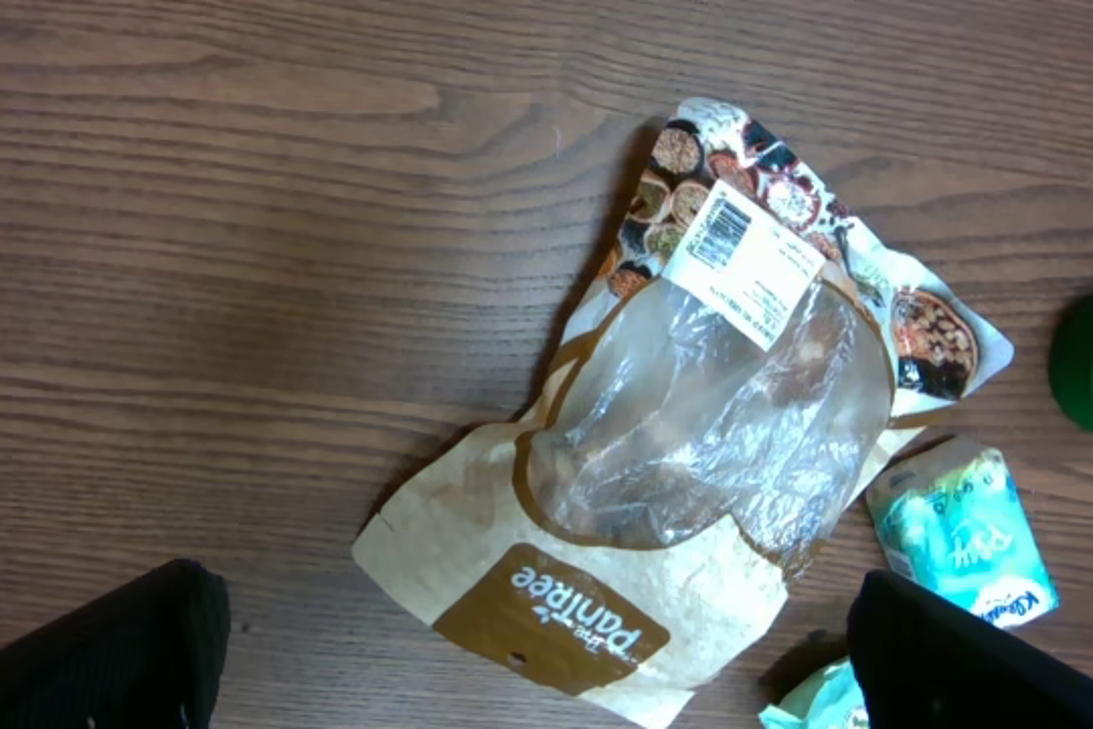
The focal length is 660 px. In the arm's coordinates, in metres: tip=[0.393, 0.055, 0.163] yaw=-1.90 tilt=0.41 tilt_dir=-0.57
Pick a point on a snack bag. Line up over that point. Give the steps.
Snack bag: at (596, 543)
Spot straight below the gripper: (489, 435)
Gap right in the image ~ 0.035 m
Gap up in the image ~ -0.034 m
Image right, in the arm's axes = (cos(yaw), sin(yaw)) = (cos(-1.90), sin(-1.90)) = (-0.323, -0.946)
Image up, in the arm's axes = (-sin(yaw), cos(yaw)) = (0.946, -0.323)
Move = gap right * image right + gap up * image up = 0.035 * (-0.323, -0.946) + (-0.034) * (0.946, -0.323) = (-0.043, -0.022) m
New position = tip + move = (0.393, 0.055) + (-0.043, -0.022) = (0.350, 0.033) m
Distance to move = sqrt((-0.043)**2 + (-0.022)**2) = 0.048 m
Already lined up (within 0.02 m)? 0.048 >= 0.02, so no
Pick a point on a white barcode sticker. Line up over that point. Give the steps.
White barcode sticker: at (743, 264)
Spot straight below the gripper: (489, 435)
Gap right in the image ~ 0.084 m
Gap up in the image ~ 0.061 m
Image right, in the arm's axes = (cos(yaw), sin(yaw)) = (cos(-1.90), sin(-1.90)) = (-0.323, -0.946)
Image up, in the arm's axes = (-sin(yaw), cos(yaw)) = (0.946, -0.323)
Move = gap right * image right + gap up * image up = 0.084 * (-0.323, -0.946) + 0.061 * (0.946, -0.323) = (0.031, -0.099) m
New position = tip + move = (0.393, 0.055) + (0.031, -0.099) = (0.424, -0.044) m
Distance to move = sqrt(0.031**2 + (-0.099)**2) = 0.104 m
Already lined up (within 0.02 m)? 0.104 >= 0.02, so no
